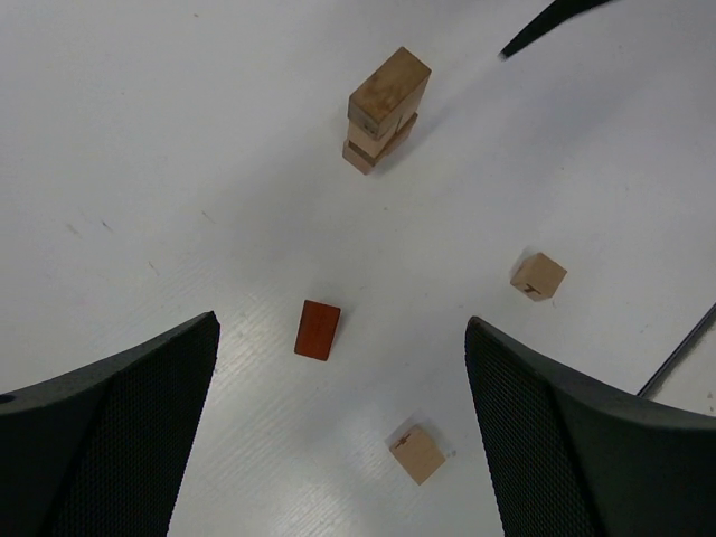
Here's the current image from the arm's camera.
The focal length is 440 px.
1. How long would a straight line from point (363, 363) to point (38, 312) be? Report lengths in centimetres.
28 centimetres.
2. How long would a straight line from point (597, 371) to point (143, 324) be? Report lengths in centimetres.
41 centimetres.
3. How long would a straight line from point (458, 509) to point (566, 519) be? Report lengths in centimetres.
33 centimetres.
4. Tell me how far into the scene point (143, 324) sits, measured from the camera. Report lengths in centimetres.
37 centimetres.
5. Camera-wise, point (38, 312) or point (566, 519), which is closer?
Point (566, 519).
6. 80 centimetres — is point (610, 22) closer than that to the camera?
Yep.
